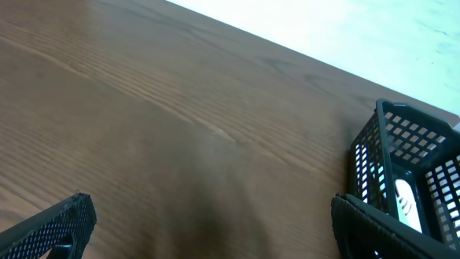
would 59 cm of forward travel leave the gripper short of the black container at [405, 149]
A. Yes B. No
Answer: B
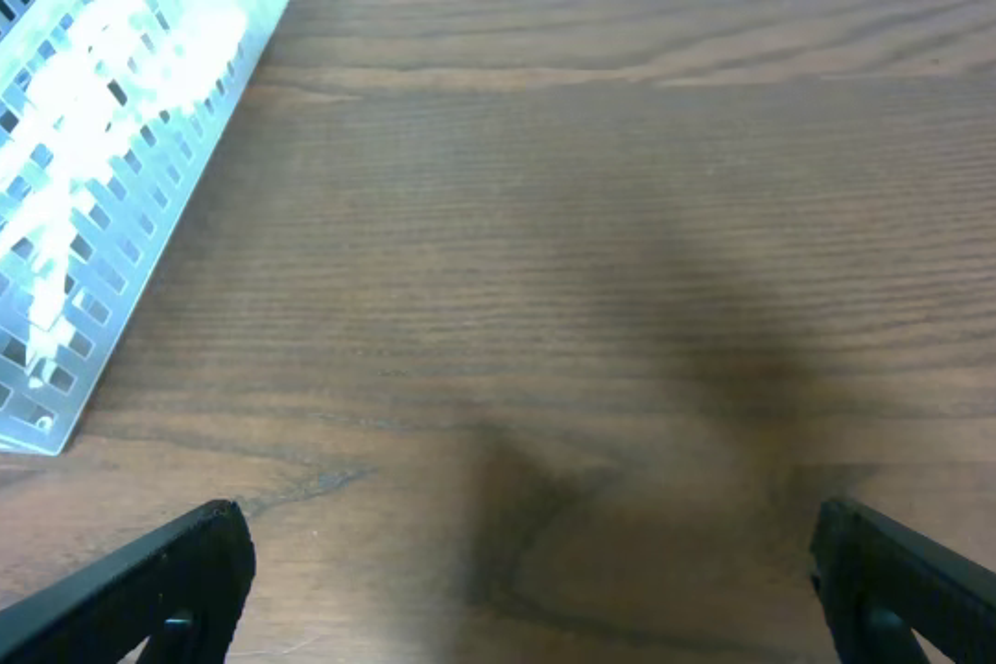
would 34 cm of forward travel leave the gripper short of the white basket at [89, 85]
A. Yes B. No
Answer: B
